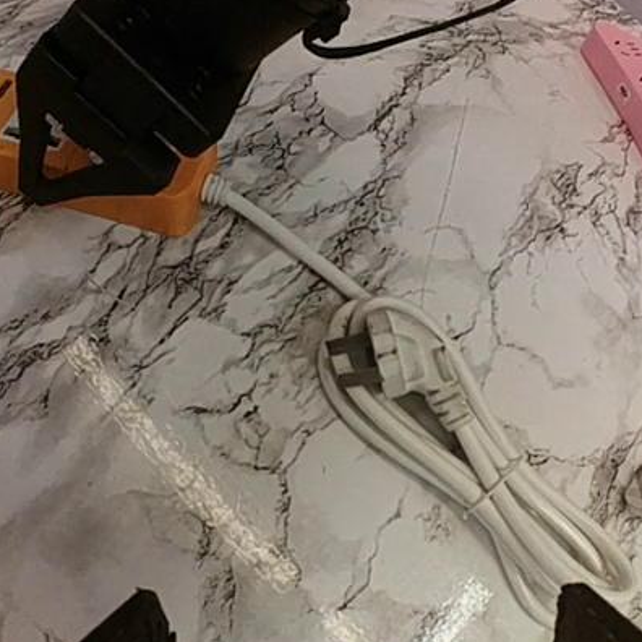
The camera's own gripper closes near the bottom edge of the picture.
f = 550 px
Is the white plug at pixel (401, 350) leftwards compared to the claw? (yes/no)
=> no
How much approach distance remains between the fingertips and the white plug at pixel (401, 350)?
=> 124 mm
